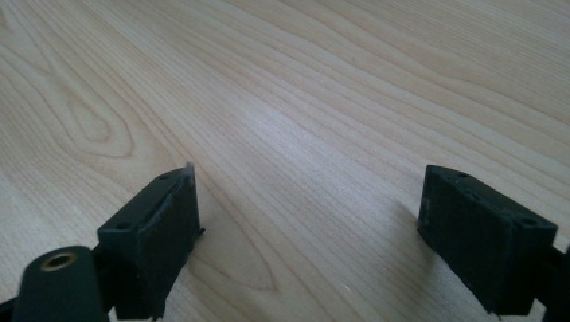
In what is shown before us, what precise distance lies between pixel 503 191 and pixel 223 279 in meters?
0.136

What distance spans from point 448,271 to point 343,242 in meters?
0.045

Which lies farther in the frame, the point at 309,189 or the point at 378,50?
the point at 378,50

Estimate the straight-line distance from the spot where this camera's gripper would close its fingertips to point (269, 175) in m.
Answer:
0.033

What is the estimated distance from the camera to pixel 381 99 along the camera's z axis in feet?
0.535

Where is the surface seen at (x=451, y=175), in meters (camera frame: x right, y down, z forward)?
(0.050, 0.004, 0.087)

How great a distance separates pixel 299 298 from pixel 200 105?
4.31 inches

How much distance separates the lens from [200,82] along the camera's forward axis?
168 millimetres

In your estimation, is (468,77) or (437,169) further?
(468,77)

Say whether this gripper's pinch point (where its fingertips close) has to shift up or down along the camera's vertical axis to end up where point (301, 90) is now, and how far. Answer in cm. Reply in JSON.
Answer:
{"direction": "up", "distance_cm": 4.6}

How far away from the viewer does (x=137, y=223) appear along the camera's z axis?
0.209 feet

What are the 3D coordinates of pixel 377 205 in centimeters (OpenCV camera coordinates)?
(4.3, 2.1, 13.5)

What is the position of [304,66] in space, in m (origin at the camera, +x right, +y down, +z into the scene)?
(0.012, -0.056, 0.174)

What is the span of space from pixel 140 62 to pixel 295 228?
136 mm

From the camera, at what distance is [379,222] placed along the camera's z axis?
5.17 inches

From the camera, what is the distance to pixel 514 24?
0.637 feet

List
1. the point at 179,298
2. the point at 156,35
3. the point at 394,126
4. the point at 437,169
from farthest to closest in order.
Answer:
the point at 156,35
the point at 394,126
the point at 179,298
the point at 437,169

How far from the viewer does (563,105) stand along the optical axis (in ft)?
0.533

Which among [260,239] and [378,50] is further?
[378,50]

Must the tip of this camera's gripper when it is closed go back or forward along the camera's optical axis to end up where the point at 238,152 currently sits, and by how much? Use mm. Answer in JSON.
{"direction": "forward", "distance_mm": 35}

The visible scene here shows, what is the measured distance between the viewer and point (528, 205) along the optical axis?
13.6cm

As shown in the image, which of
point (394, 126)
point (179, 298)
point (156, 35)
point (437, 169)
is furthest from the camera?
point (156, 35)

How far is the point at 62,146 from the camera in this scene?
148 millimetres

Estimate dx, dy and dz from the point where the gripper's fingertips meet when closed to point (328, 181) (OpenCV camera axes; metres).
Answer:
(0.012, 0.004, 0.028)

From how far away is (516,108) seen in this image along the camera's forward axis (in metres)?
0.162

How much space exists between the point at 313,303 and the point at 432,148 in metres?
0.096

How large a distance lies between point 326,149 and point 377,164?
0.086ft
